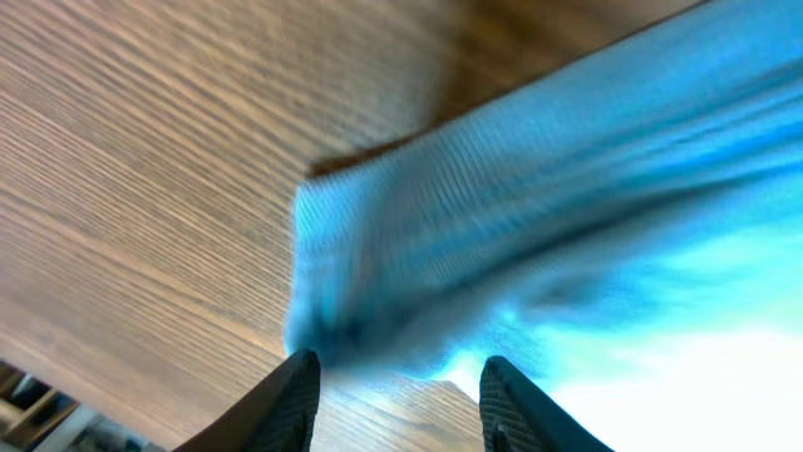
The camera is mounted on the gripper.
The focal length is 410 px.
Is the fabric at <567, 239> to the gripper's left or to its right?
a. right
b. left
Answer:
a
